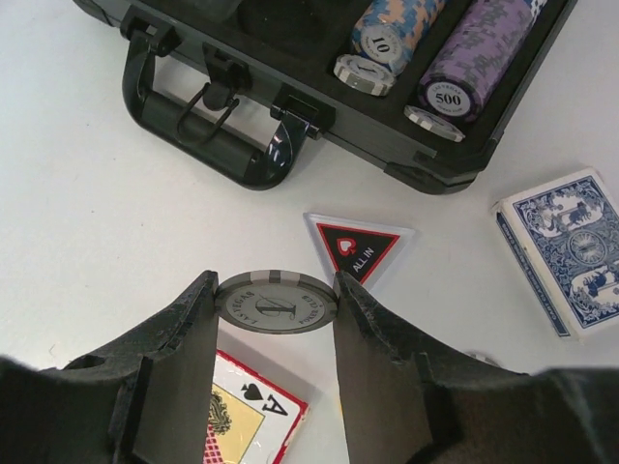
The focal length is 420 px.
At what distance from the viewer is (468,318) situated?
0.260 metres

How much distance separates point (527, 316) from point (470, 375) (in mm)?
227

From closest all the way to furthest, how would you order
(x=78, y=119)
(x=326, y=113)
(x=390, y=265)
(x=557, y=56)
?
(x=326, y=113) < (x=390, y=265) < (x=78, y=119) < (x=557, y=56)

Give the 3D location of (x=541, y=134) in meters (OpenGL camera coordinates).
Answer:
(0.160, 0.068, -0.299)

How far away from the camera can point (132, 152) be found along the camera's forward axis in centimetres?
29.1

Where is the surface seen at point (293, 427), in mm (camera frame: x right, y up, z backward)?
(-9, -104, -221)

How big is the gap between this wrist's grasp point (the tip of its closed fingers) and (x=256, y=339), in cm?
11.7

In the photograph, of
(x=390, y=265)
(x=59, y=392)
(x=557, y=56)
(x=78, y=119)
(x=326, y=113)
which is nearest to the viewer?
(x=59, y=392)

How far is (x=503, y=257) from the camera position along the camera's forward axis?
27.2 centimetres

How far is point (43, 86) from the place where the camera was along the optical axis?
307 mm

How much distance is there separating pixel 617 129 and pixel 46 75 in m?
0.421

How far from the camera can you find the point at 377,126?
0.795ft

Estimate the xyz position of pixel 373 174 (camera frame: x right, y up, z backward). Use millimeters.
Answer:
(43, 39, -288)

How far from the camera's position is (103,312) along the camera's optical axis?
257 millimetres

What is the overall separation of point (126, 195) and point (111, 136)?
0.050 meters

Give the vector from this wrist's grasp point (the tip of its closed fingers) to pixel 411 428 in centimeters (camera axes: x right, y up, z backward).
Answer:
(2.7, -1.3, 8.5)

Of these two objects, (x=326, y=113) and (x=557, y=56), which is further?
(x=557, y=56)

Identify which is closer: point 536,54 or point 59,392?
point 59,392

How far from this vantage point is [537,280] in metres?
0.256

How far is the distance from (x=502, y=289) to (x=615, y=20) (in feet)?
0.770

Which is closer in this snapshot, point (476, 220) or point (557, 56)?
point (476, 220)

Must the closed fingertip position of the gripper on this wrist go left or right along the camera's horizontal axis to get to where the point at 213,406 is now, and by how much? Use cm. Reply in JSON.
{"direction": "left", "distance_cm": 4.1}

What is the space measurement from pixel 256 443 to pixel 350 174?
17.5cm

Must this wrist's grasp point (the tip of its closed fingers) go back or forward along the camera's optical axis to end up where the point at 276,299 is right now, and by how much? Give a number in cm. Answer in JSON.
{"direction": "back", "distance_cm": 2.1}

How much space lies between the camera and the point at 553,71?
315 mm

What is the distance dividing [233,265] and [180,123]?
3.95 inches

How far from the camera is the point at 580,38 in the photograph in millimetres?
324
